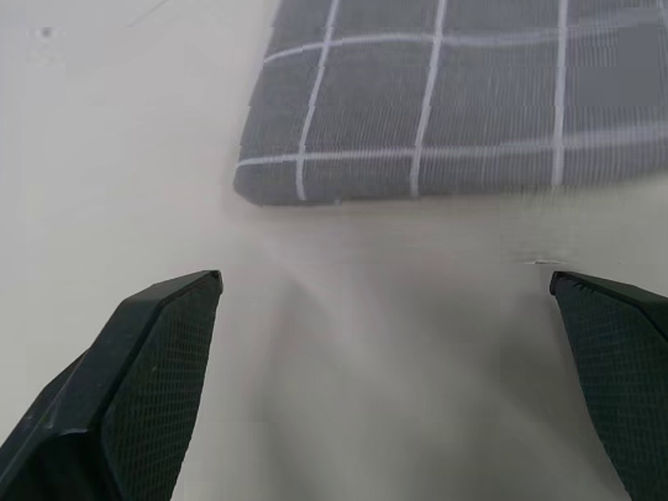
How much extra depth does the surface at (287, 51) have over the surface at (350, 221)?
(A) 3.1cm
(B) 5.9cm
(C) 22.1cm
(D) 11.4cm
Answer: (A) 3.1cm
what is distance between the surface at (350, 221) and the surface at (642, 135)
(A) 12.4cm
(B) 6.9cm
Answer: (B) 6.9cm
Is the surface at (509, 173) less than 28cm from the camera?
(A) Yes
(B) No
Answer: (A) Yes
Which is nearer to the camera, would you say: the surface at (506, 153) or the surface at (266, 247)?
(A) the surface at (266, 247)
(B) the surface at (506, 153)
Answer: (B) the surface at (506, 153)
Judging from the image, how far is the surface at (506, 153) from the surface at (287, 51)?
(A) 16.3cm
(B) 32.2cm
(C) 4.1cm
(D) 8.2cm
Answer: (D) 8.2cm
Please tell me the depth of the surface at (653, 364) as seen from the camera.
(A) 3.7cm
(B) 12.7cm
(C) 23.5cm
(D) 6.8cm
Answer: (D) 6.8cm
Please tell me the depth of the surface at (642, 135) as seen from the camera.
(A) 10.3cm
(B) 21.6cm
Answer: (A) 10.3cm
